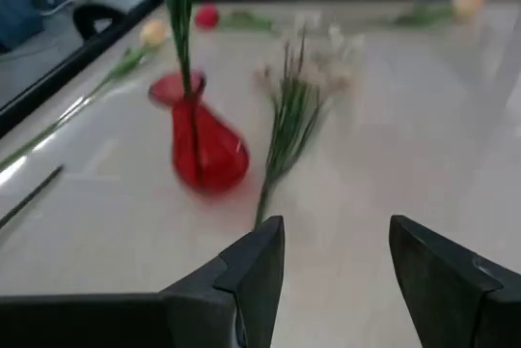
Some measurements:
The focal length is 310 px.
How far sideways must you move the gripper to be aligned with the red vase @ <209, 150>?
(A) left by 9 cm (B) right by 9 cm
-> A
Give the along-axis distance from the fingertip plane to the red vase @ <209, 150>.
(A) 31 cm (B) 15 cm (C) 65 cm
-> B
